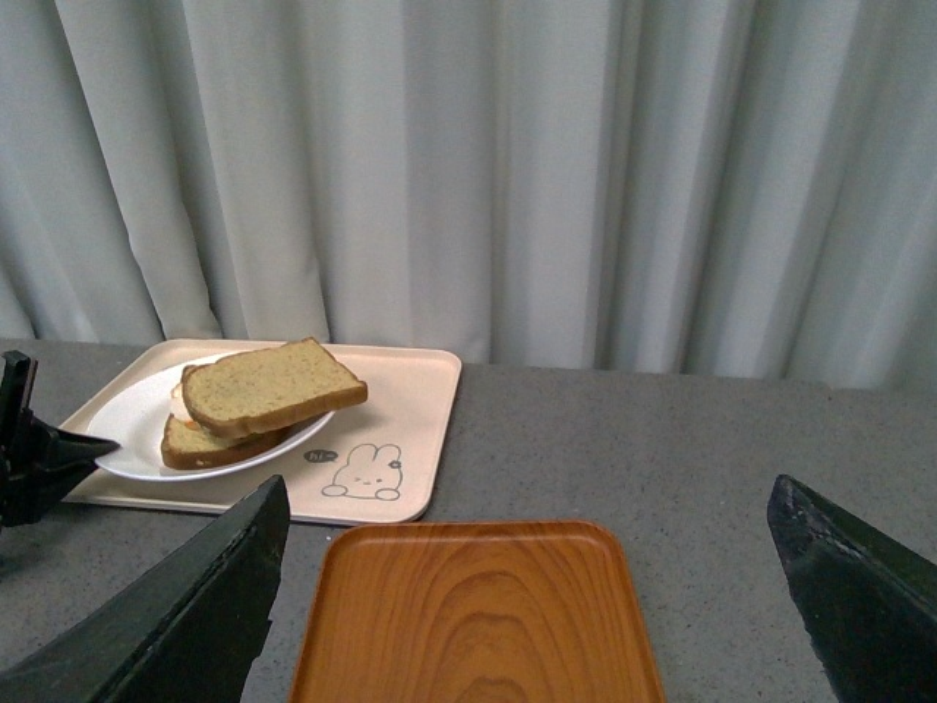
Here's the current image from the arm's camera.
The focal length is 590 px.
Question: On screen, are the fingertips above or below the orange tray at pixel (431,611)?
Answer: above

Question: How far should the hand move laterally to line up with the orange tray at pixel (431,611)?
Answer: 1.4 inches left

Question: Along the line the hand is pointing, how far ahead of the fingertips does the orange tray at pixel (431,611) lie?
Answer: about 7.4 inches

